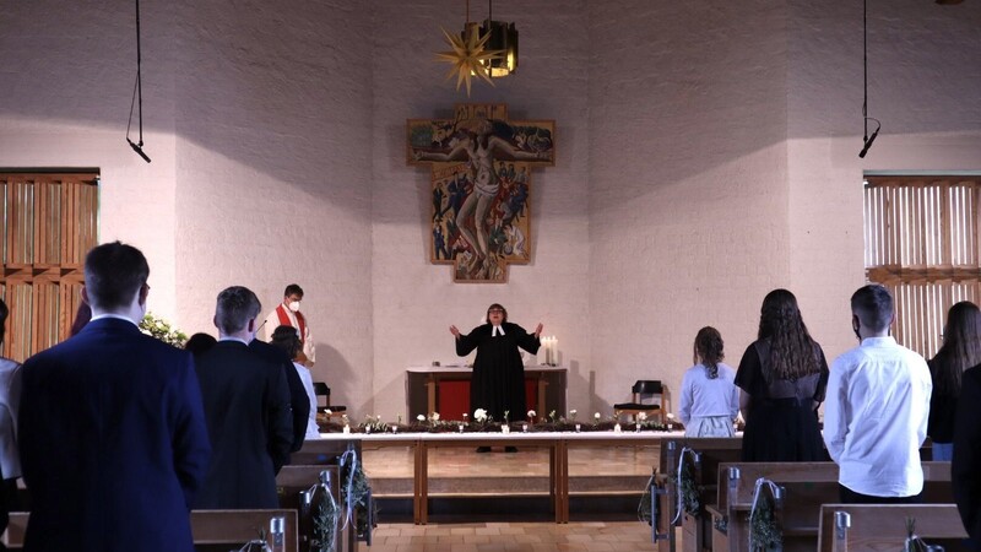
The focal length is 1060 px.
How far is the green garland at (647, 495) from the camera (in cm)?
673.4
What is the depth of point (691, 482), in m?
5.86
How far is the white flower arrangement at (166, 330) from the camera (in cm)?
828.1
